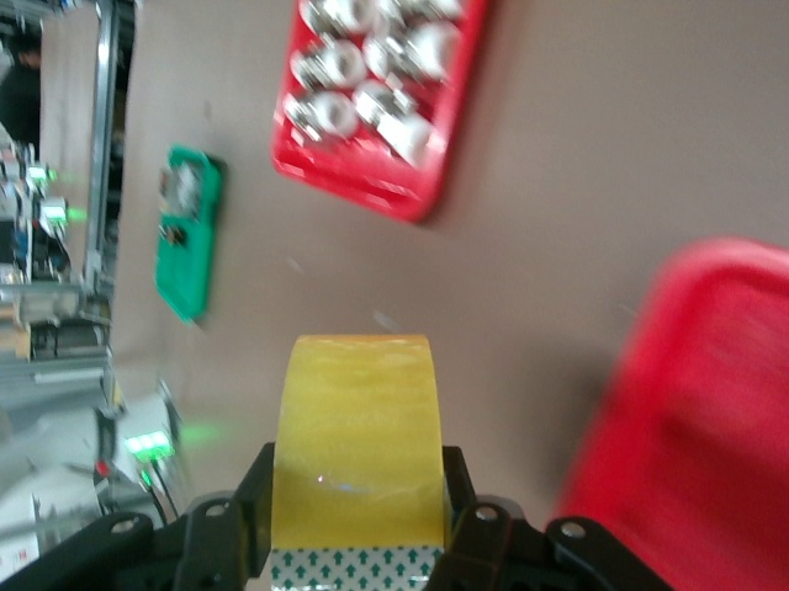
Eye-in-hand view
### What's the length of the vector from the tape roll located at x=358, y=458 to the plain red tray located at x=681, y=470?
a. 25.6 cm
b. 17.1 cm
a

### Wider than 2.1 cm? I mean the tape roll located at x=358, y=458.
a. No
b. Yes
b

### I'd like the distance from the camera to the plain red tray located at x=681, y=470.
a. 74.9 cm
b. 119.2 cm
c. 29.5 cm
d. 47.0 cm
c

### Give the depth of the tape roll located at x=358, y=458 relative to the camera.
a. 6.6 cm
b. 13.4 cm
b

